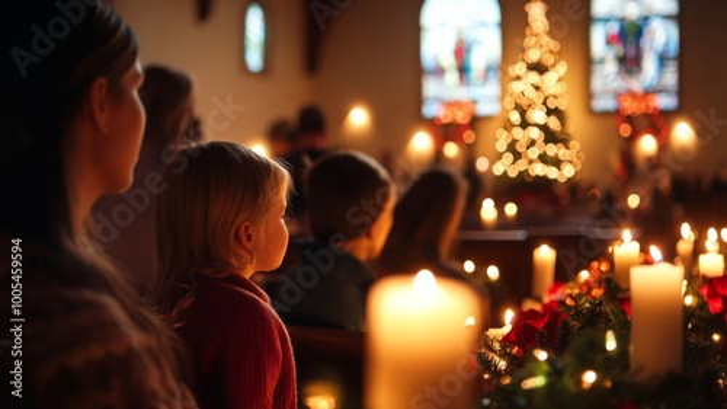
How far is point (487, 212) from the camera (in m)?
6.145
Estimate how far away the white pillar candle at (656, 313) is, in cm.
103.1
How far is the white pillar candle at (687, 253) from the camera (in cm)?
236.8
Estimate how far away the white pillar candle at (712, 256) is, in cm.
186.0
